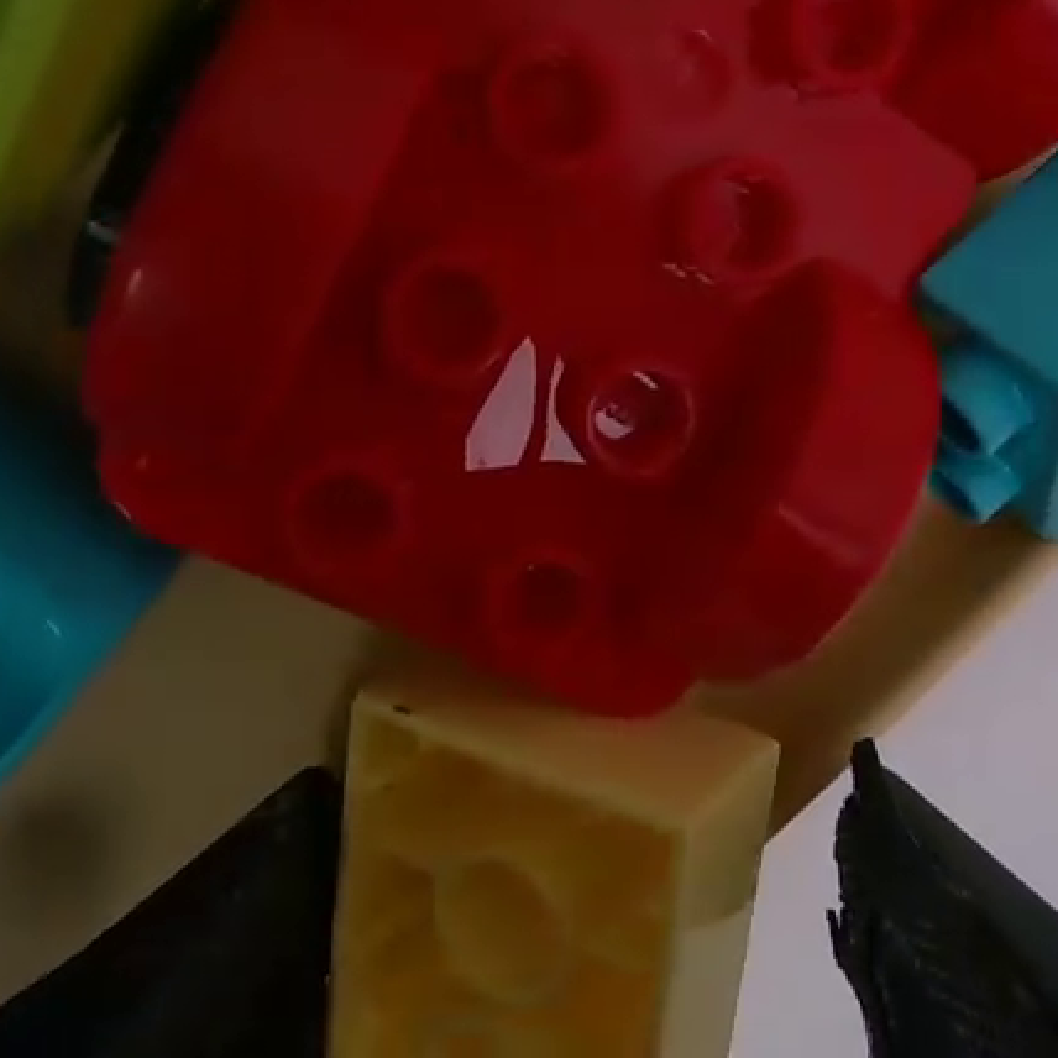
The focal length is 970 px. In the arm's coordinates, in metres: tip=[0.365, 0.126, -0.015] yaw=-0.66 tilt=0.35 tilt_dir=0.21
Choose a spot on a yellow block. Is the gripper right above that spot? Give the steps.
Yellow block: at (510, 925)
Going straight down, the gripper lands at: (587, 824)
Gap right in the picture ~ -0.011 m
Gap up in the picture ~ 0.004 m
Picture right, in the arm's axes = (cos(yaw), sin(yaw)) = (cos(-0.66), sin(-0.66)) = (0.790, -0.613)
Picture up, in the arm's axes = (-sin(yaw), cos(yaw)) = (0.613, 0.790)
Move = gap right * picture right + gap up * picture up = -0.011 * (0.790, -0.613) + 0.004 * (0.613, 0.790) = (-0.006, 0.010) m
New position = tip + move = (0.365, 0.126) + (-0.006, 0.010) = (0.359, 0.136) m
Distance to move = sqrt((-0.006)**2 + 0.010**2) = 0.012 m
Lined up (within 0.02 m)? 0.012 < 0.02, so yes
